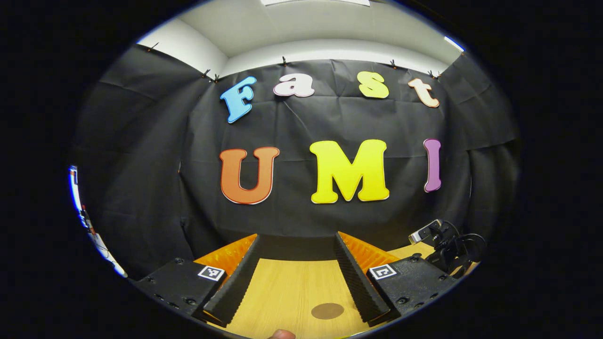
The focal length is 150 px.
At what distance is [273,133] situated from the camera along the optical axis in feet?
2.306

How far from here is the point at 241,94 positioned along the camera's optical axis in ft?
2.455

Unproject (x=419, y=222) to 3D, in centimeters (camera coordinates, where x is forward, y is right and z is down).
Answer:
(53.8, 60.0, 28.7)

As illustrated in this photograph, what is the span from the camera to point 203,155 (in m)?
0.657

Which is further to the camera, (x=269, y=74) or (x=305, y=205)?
(x=269, y=74)

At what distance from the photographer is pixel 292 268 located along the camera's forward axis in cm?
53.9

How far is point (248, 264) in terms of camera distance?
0.092 m

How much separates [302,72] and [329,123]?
1.508ft

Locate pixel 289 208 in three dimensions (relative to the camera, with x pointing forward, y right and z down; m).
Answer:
(0.628, -0.043, 0.179)

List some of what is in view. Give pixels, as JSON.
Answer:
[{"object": "coaster", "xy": [327, 310]}]

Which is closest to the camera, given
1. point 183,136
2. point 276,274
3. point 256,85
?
point 276,274

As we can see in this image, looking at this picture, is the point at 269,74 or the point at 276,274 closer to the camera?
the point at 276,274

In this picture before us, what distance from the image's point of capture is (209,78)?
753 millimetres

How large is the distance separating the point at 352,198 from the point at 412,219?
0.352 m

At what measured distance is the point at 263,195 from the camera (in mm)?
645

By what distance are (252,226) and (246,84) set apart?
36.69 inches

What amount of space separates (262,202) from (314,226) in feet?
0.845

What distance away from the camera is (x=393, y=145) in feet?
1.978
